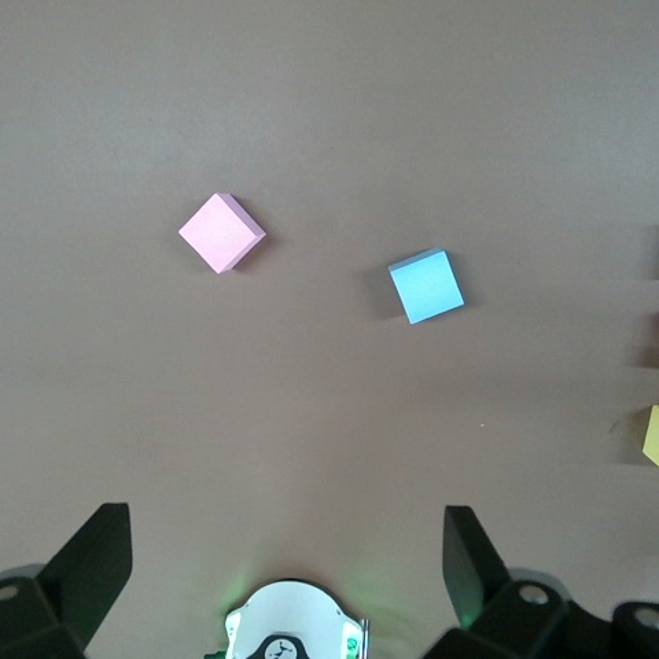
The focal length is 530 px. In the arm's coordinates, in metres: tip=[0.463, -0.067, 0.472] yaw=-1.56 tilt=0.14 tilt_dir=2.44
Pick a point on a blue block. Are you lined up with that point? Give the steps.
Blue block: at (423, 278)
Going straight down, the gripper lands at: (348, 310)
Offset right in the picture ≈ 0.082 m
Offset up in the picture ≈ 0.043 m
Picture right, in the arm's axes = (cos(yaw), sin(yaw)) = (cos(-1.56), sin(-1.56)) = (0.011, -1.000)
Picture up, in the arm's axes = (-sin(yaw), cos(yaw)) = (1.000, 0.011)
Move = offset right × picture right + offset up × picture up = 0.082 × (0.011, -1.000) + 0.043 × (1.000, 0.011) = (0.044, -0.082) m
New position = tip + move = (0.463, -0.067) + (0.044, -0.082) = (0.507, -0.149) m
Distance to move = √(0.044² + (-0.082)²) = 0.093 m
Lined up (within 0.02 m)? 0.093 ≥ 0.02, so no
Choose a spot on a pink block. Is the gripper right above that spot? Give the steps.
Pink block: at (223, 232)
Going straight down, the gripper lands at: (348, 310)
Offset right in the picture ≈ -0.128 m
Offset up in the picture ≈ 0.093 m
Picture right, in the arm's axes = (cos(yaw), sin(yaw)) = (cos(-1.56), sin(-1.56)) = (0.011, -1.000)
Picture up, in the arm's axes = (-sin(yaw), cos(yaw)) = (1.000, 0.011)
Move = offset right × picture right + offset up × picture up = -0.128 × (0.011, -1.000) + 0.093 × (1.000, 0.011) = (0.092, 0.129) m
New position = tip + move = (0.463, -0.067) + (0.092, 0.129) = (0.555, 0.062) m
Distance to move = √(0.092² + 0.129²) = 0.158 m
Lined up (within 0.02 m)? 0.158 ≥ 0.02, so no
